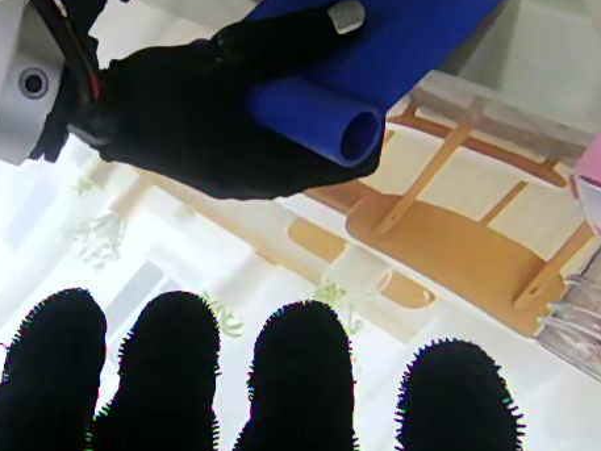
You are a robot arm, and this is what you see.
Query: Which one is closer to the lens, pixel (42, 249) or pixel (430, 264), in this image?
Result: Pixel (430, 264)
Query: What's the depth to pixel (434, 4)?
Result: 34.7 centimeters
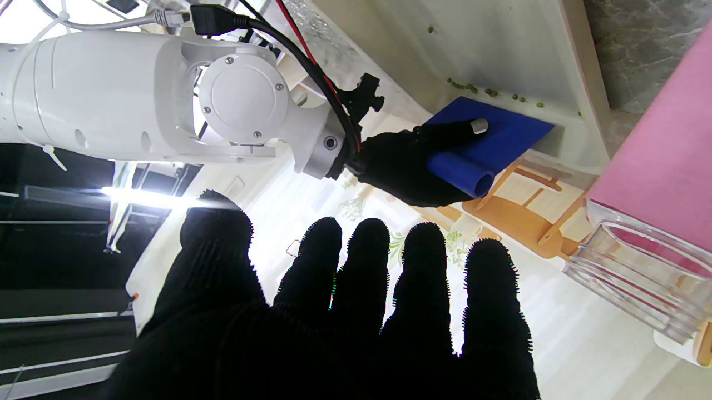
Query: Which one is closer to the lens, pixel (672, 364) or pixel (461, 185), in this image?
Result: Pixel (461, 185)
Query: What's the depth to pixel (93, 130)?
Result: 24.0 centimeters
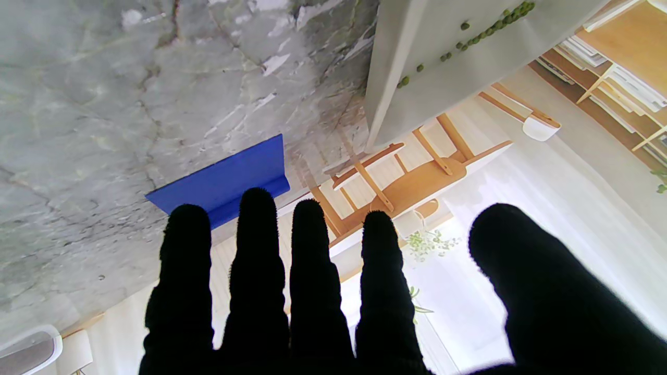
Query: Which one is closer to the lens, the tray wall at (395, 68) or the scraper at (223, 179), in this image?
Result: The tray wall
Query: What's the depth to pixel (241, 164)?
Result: 24.0 centimeters
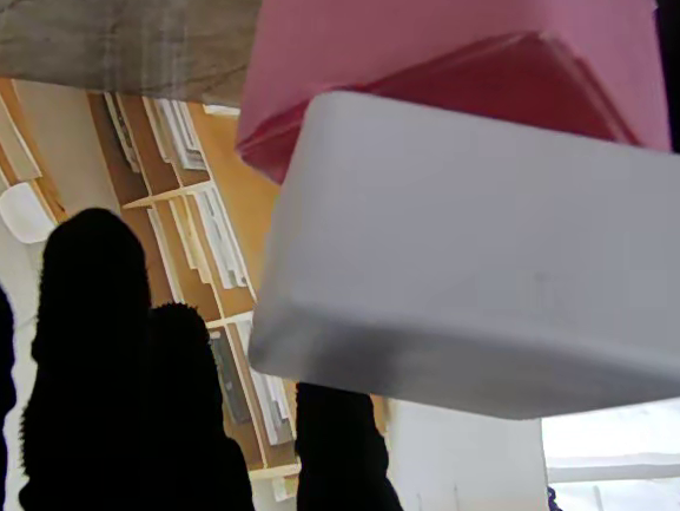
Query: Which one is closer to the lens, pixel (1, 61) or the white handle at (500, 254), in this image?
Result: The white handle at (500, 254)
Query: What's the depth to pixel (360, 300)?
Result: 8.8 centimeters
